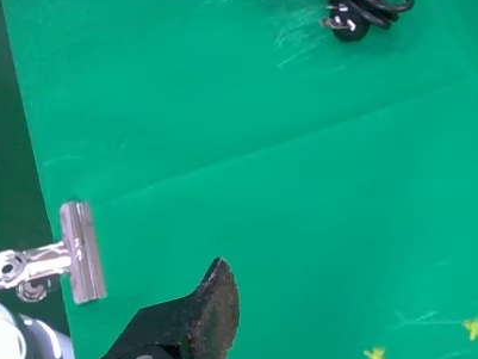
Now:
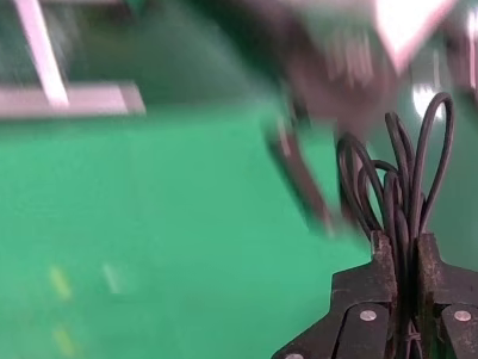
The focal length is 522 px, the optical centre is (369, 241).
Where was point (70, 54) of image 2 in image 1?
out of view
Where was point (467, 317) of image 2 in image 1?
on the gripper
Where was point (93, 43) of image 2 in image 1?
out of view
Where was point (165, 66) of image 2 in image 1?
out of view
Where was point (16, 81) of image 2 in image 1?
out of view
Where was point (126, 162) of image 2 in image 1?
out of view
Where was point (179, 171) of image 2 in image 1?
out of view
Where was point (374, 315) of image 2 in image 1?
on the gripper
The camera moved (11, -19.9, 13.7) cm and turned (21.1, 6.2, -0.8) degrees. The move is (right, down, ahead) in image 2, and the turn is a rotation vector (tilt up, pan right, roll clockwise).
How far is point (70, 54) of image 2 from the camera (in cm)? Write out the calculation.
Match in image 1: out of view, so can't triangulate
Depth by eye ≈ 198.7 cm
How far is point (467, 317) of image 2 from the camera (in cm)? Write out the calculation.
Match in image 1: it moves with the camera, so can't triangulate
Depth by eye ≈ 11.3 cm
